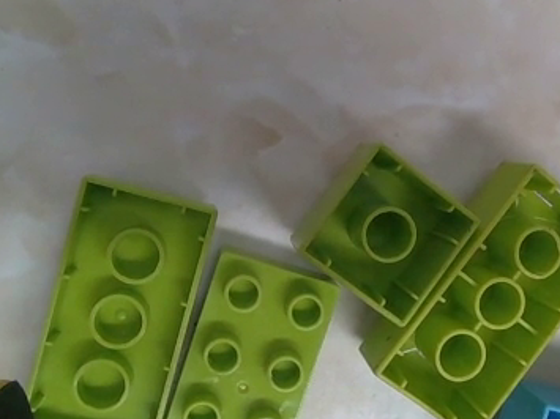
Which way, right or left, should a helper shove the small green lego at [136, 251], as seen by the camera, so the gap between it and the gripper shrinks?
right
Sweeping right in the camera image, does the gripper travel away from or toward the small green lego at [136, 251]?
away from
